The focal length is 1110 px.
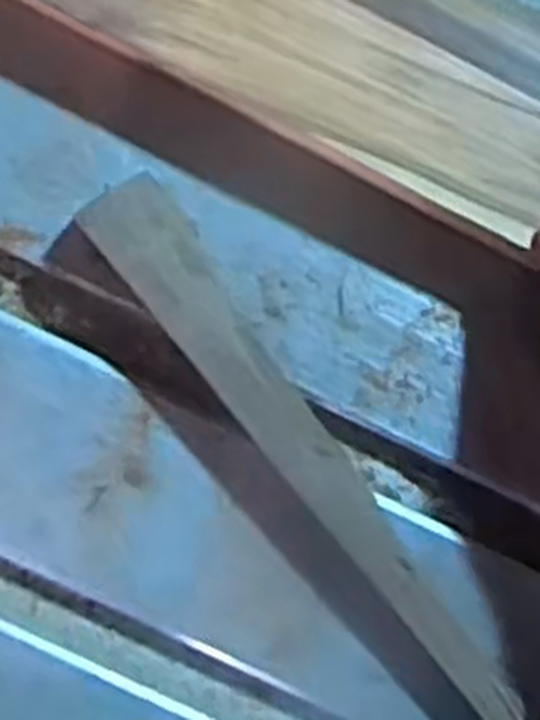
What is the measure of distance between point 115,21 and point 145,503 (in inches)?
7.50

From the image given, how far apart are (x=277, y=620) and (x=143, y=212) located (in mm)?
173

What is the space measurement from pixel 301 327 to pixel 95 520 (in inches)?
4.40

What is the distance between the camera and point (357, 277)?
1.509 feet

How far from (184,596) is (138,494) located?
44 mm

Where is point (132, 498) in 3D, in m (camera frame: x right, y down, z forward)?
(-0.054, 0.054, 0.462)

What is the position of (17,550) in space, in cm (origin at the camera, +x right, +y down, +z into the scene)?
(-9.9, 7.4, 46.3)

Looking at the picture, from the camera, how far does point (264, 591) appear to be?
46.6cm

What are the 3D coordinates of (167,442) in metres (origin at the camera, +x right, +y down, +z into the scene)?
(-0.041, 0.033, 0.463)

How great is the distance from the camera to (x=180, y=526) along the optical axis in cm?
46.2

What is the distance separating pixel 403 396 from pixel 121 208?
0.451ft

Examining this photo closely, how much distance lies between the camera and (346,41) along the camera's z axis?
42.5 centimetres

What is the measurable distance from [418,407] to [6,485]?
168 mm

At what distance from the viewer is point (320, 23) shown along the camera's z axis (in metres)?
0.425

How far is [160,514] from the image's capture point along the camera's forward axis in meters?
0.462

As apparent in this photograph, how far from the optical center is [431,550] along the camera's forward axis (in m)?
0.458

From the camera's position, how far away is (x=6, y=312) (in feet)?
1.529

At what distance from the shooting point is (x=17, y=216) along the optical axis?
45.5cm
